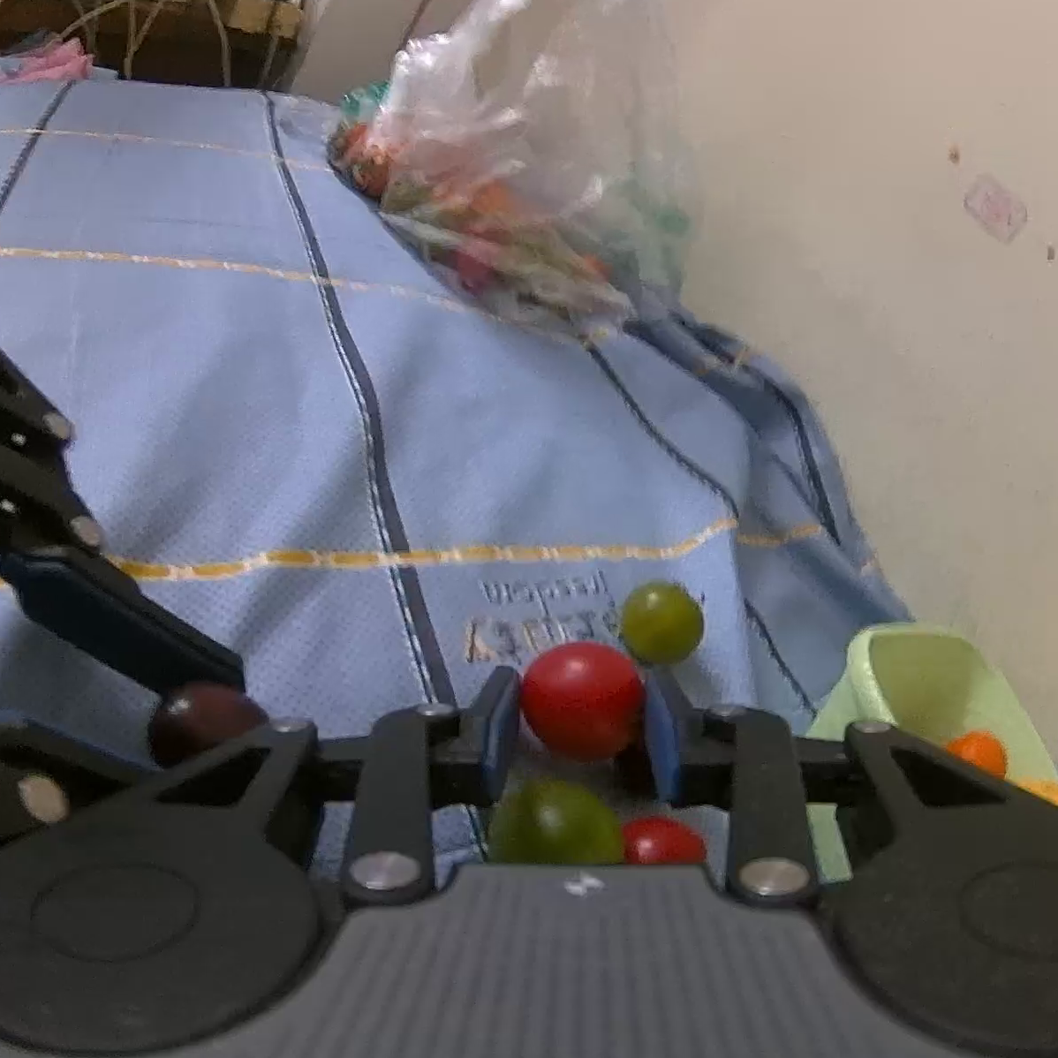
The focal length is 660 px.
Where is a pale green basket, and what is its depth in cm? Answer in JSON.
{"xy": [922, 676], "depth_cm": 26.8}
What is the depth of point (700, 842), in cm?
14.7
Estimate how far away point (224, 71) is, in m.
0.466
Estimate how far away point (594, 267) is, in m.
0.356
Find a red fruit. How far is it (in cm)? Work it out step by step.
Pixel: (584, 699)
Edge pixels: (571, 760), (591, 642)
Span in the image = sqrt((591 - 571)^2 + (760 - 642)^2) = 120 px
Actual span: about 2.7 cm
Distance from the camera = focal length * actual span / span in the image = 660 * 2.7 / 120 = 14.9 cm
